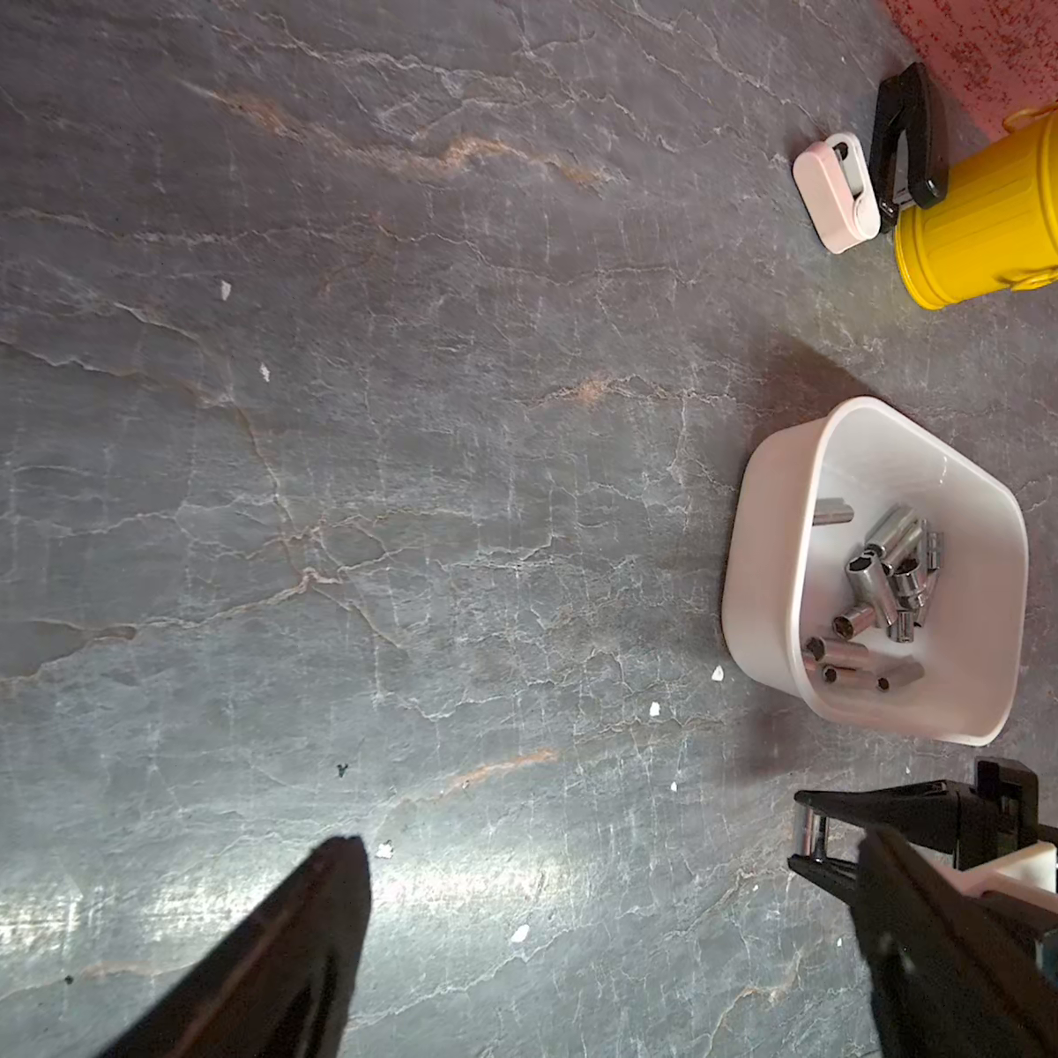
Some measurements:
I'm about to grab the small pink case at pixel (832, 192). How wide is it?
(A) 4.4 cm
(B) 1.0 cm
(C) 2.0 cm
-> (A)
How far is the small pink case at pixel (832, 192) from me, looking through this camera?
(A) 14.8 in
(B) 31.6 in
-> (A)
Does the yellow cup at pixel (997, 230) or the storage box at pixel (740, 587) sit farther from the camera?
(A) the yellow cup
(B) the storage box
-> (A)
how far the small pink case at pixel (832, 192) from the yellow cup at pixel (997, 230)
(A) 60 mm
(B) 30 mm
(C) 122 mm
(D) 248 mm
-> (C)
